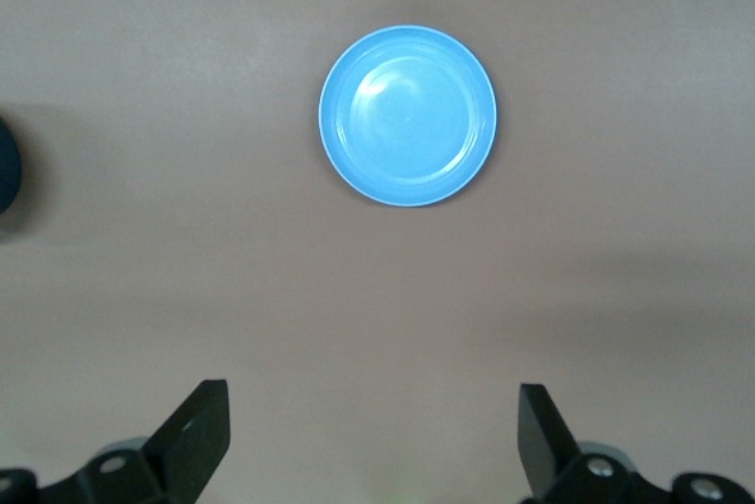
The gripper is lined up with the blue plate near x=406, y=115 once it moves 9 mm right and 125 mm up.
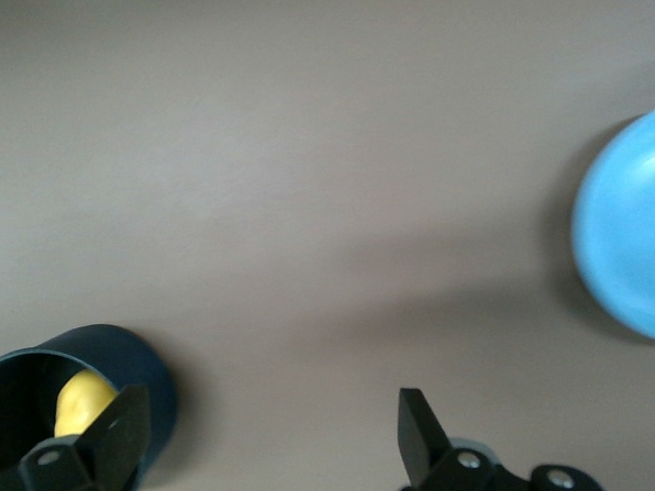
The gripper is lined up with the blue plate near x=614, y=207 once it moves 267 mm right and 67 mm up.
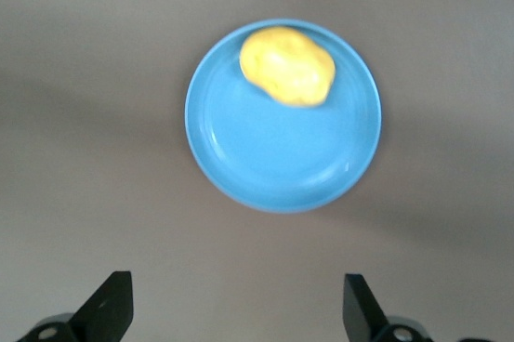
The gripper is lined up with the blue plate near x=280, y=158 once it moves 29 mm right and 24 mm up.
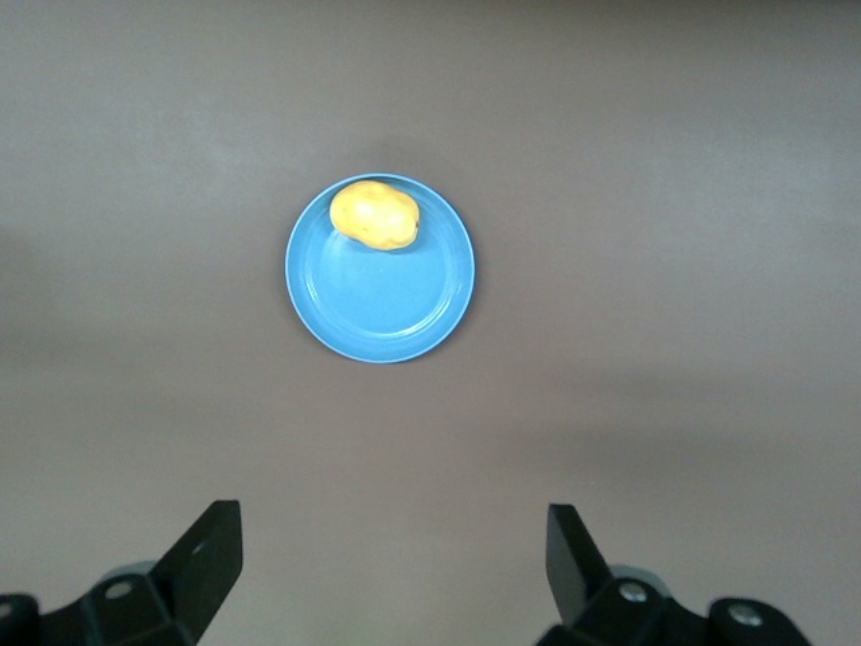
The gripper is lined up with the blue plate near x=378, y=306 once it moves 46 mm left and 33 mm up.
